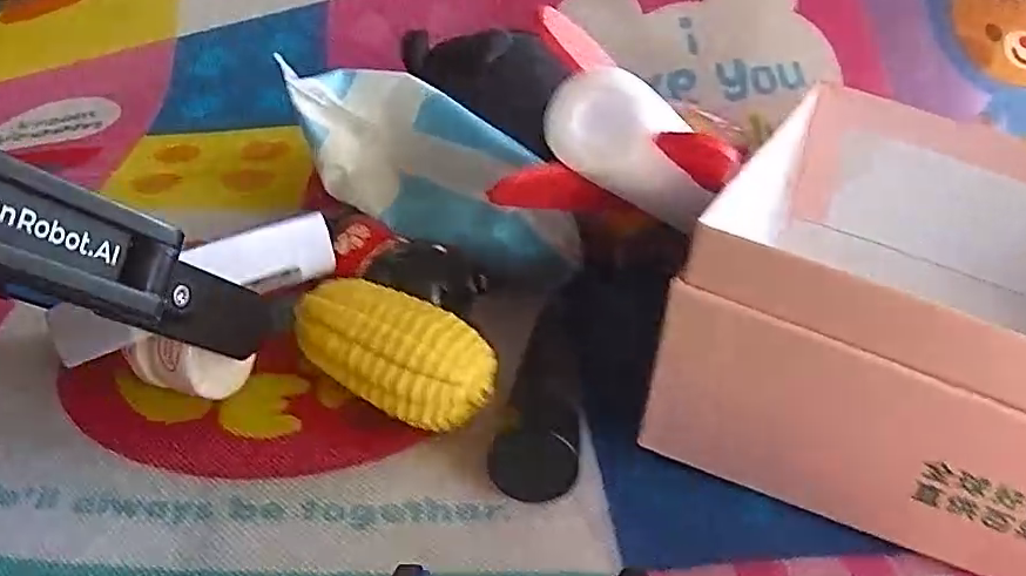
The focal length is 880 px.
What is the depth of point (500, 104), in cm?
33.6
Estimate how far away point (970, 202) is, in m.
0.336
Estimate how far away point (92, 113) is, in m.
0.448
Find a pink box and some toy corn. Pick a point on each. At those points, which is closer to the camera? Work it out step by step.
Pink box: pixel (930, 333), depth ≈ 18.5 cm
Toy corn: pixel (383, 344), depth ≈ 23.0 cm
Comparison: 18.5 < 23.0
Closer: pink box
